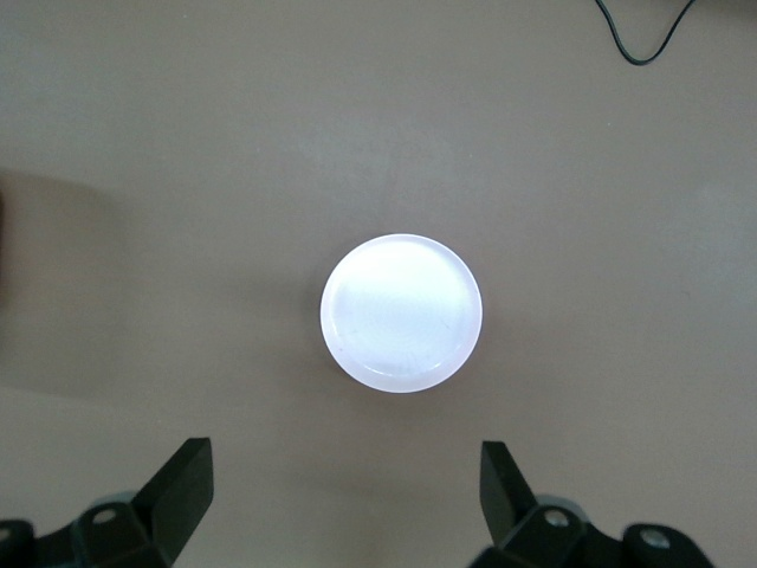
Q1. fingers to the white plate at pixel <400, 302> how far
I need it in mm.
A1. 376 millimeters.

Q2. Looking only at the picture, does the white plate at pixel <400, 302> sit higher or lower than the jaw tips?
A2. Higher.

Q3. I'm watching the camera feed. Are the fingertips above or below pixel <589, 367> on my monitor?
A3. Below.

